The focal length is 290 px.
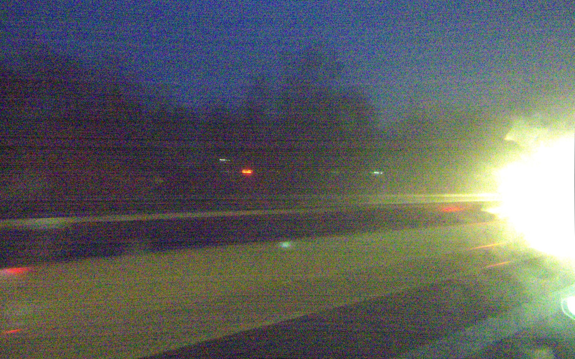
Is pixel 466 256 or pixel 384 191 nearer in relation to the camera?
pixel 466 256

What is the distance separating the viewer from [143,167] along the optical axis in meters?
30.1

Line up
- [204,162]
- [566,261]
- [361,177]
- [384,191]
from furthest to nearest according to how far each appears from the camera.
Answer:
[361,177] → [384,191] → [204,162] → [566,261]

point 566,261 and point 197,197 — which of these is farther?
point 197,197

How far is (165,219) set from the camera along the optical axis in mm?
4389

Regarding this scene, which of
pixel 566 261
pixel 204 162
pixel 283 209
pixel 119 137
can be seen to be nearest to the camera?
pixel 283 209

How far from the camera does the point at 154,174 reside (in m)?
30.0

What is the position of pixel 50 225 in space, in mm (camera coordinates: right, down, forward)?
(-2992, 530, 3693)

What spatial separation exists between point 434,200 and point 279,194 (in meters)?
17.1

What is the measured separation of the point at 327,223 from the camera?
5943mm

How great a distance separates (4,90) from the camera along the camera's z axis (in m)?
24.8

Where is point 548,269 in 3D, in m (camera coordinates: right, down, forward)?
(4.68, 1.52, 5.33)

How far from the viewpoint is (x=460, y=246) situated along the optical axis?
5133mm

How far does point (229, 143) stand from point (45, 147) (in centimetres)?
2014

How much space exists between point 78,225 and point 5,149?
85.4 ft

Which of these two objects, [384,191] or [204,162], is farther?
[384,191]

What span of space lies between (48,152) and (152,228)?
85.7 feet

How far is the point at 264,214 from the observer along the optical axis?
5245 millimetres

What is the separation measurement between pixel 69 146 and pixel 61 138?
94 cm

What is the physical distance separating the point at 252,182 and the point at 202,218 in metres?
30.4

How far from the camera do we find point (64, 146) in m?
24.9

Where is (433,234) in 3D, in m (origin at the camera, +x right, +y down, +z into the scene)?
(2.32, 0.82, 4.77)

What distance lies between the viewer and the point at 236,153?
40296mm
